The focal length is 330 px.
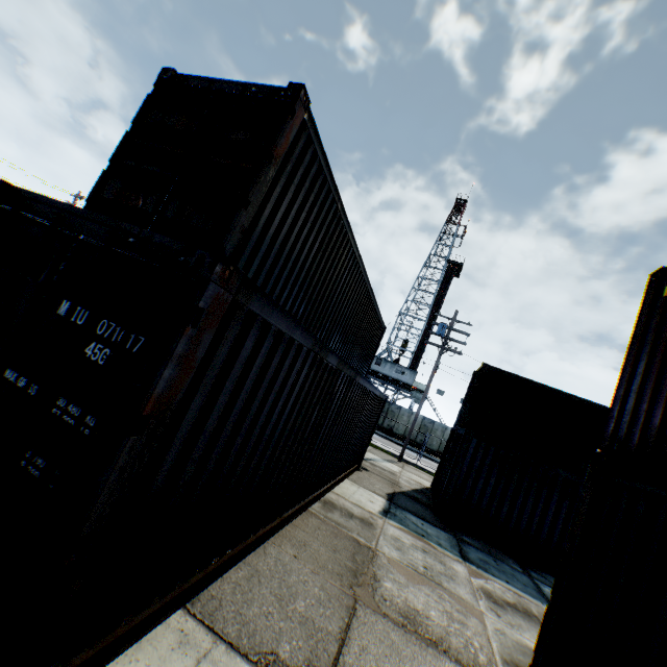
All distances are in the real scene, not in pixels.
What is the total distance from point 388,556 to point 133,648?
4.88 m

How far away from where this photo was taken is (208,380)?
248 centimetres

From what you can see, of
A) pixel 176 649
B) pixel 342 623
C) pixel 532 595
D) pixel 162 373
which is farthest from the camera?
pixel 532 595

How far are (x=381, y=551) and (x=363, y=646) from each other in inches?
111

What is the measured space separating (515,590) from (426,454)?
26613 millimetres

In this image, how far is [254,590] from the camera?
12.8 feet

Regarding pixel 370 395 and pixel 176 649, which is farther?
pixel 370 395

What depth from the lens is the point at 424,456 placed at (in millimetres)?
31656

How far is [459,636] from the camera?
478 cm

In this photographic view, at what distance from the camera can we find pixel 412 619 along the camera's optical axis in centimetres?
468

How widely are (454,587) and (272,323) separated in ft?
21.4

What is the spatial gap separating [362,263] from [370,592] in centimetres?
729

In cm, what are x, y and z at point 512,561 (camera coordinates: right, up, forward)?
(515, -656, 961)

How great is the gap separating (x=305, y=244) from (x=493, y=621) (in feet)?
23.8

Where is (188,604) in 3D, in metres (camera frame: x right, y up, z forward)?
(-1.44, -2.69, 3.30)

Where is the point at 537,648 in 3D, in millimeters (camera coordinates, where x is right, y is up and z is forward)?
(2489, -3851, 4074)

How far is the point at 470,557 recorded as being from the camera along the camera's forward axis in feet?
27.5

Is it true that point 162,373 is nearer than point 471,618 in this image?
Yes

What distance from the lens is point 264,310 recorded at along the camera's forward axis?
2811 millimetres

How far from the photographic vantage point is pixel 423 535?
8.49 meters

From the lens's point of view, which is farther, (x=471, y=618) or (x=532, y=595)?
(x=532, y=595)

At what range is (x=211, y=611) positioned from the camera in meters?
3.35

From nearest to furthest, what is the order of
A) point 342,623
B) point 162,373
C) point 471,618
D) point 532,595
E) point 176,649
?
point 162,373, point 176,649, point 342,623, point 471,618, point 532,595
